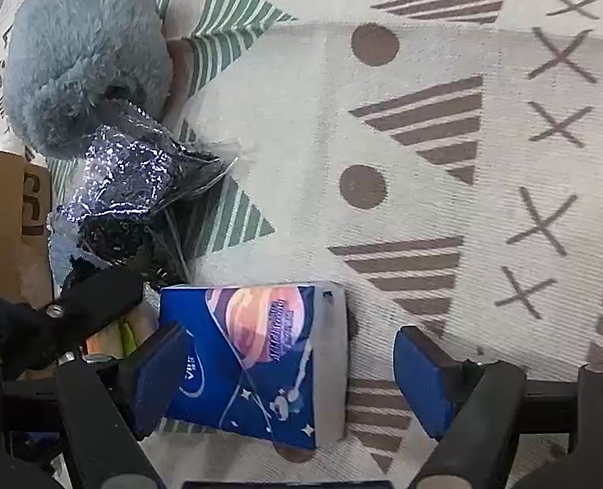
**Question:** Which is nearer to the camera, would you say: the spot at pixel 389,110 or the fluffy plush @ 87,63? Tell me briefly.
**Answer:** The spot at pixel 389,110, by the look of it.

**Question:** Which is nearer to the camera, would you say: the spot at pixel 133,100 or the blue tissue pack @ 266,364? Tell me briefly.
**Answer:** The blue tissue pack @ 266,364, by the look of it.

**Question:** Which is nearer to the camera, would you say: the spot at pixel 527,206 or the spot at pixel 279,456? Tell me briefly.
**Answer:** The spot at pixel 527,206, by the look of it.

